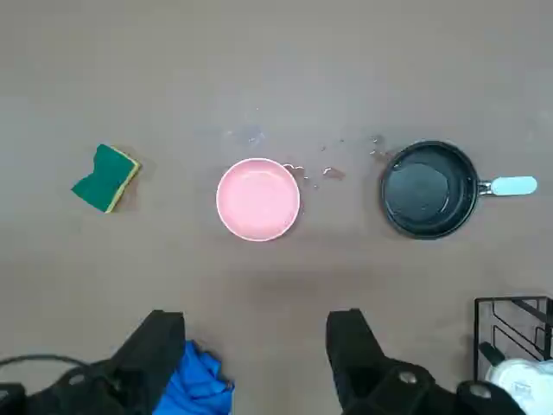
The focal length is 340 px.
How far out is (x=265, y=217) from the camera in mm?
584

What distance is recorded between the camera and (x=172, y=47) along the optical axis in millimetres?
568

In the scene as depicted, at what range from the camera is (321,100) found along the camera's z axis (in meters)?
0.570

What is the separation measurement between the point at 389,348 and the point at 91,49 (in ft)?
2.469

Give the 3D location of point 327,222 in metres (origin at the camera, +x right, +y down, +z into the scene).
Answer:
(0.086, 0.020, 0.594)

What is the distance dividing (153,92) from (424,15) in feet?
1.560

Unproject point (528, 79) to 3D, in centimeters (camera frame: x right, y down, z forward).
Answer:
(41.8, -22.2, 55.6)

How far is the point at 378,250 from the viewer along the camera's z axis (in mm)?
597

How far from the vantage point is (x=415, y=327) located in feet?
1.998

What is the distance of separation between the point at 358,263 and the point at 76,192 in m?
0.511

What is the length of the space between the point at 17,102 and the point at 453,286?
2.768 feet

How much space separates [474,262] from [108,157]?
2.194 feet

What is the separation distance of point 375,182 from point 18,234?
2.164ft

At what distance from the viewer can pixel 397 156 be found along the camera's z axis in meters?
0.554

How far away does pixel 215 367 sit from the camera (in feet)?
1.986

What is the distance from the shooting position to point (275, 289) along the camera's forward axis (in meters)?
0.610

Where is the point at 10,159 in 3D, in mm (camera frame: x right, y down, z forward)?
(-486, -93, 599)

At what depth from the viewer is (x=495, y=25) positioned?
54.8 cm

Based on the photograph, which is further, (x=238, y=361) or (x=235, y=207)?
(x=238, y=361)

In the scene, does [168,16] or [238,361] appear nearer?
[168,16]
